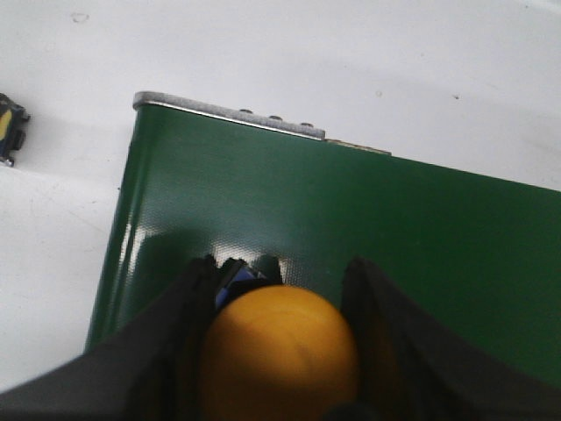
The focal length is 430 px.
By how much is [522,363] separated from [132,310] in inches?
6.72

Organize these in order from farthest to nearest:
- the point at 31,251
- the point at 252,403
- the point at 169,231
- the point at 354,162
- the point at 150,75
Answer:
1. the point at 150,75
2. the point at 31,251
3. the point at 354,162
4. the point at 169,231
5. the point at 252,403

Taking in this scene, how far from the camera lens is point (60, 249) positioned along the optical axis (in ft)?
0.736

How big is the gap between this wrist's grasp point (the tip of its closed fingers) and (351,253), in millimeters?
76

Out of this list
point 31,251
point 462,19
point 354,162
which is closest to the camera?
point 354,162

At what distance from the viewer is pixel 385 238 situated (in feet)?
0.623

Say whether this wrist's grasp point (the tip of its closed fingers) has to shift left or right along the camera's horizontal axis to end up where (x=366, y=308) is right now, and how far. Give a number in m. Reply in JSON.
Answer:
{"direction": "right", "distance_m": 0.019}

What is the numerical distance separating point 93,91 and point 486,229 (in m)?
0.214

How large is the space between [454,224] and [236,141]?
106 mm

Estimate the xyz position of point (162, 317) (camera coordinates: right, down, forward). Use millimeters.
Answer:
(-22, 23, 81)

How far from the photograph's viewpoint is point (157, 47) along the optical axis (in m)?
0.251

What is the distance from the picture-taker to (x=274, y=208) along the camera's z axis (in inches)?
7.13

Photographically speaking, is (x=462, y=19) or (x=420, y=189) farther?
(x=462, y=19)

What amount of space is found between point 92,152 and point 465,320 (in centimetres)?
20.4

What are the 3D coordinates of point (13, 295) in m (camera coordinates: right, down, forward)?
(-0.133, 0.051, 0.217)

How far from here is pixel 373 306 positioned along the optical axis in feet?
0.292

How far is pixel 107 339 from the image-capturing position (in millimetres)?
74

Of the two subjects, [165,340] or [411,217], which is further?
[411,217]

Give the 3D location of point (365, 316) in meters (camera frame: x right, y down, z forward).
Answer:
(0.018, 0.027, 0.094)

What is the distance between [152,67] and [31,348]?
0.161 m

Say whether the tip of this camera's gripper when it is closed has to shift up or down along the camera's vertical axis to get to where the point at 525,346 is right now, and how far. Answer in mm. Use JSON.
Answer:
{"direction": "down", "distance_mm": 37}

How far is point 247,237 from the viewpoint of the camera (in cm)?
17.7

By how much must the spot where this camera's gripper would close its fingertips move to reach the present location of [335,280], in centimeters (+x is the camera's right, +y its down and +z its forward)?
(2.3, 0.4, 6.6)

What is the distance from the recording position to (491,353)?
0.193 metres

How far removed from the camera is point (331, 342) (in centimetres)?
9.9

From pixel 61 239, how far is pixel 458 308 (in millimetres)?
197

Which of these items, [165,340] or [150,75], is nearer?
[165,340]
